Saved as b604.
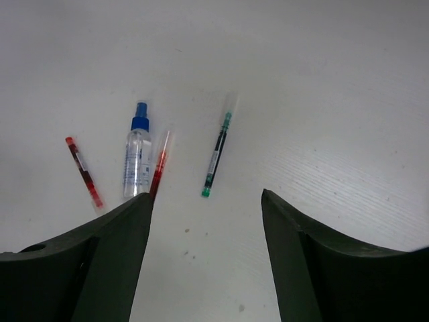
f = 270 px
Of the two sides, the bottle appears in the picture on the left.
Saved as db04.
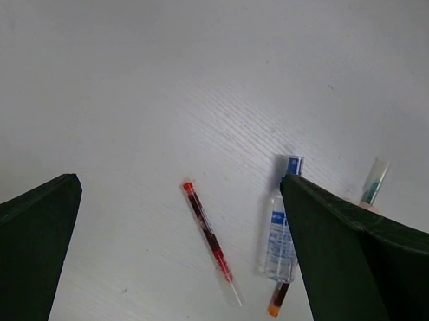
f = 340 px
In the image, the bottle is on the right.
